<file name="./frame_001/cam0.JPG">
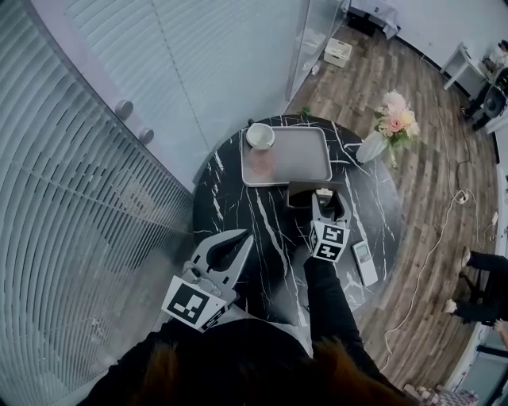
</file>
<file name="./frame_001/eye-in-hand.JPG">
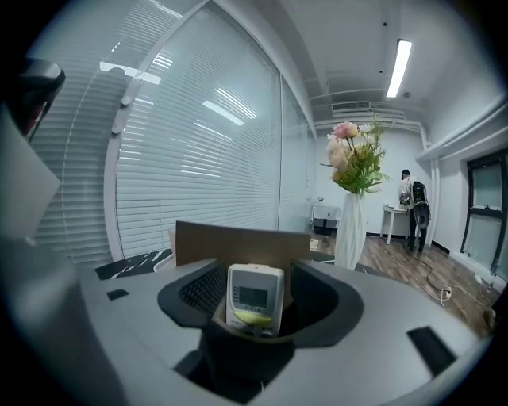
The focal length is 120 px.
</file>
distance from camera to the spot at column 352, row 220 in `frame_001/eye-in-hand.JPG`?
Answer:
Measured from the camera, the spot at column 352, row 220 in `frame_001/eye-in-hand.JPG` is 239 millimetres away.
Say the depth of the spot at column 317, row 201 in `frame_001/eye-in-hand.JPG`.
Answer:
In camera coordinates, the spot at column 317, row 201 in `frame_001/eye-in-hand.JPG` has a depth of 3002 millimetres.
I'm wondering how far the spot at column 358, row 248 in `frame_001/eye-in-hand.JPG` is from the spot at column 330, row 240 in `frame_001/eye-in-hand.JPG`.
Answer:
In the real scene, the spot at column 330, row 240 in `frame_001/eye-in-hand.JPG` and the spot at column 358, row 248 in `frame_001/eye-in-hand.JPG` are separated by 2703 millimetres, point to point.
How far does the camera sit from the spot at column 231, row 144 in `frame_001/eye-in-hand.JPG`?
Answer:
Looking through the camera, the spot at column 231, row 144 in `frame_001/eye-in-hand.JPG` is about 615 millimetres away.
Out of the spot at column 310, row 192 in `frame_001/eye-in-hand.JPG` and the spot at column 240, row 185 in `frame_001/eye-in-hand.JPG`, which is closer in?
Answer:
For the spot at column 310, row 192 in `frame_001/eye-in-hand.JPG` versus the spot at column 240, row 185 in `frame_001/eye-in-hand.JPG`, closer to the camera is the spot at column 240, row 185 in `frame_001/eye-in-hand.JPG`.
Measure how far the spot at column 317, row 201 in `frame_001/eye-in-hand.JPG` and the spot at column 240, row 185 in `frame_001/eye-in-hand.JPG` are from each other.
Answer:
The spot at column 240, row 185 in `frame_001/eye-in-hand.JPG` lies at a distance from the spot at column 317, row 201 in `frame_001/eye-in-hand.JPG` of about 2864 millimetres.
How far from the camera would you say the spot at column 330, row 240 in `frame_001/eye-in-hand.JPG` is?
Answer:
The range from the camera to the spot at column 330, row 240 in `frame_001/eye-in-hand.JPG` is 2391 millimetres.
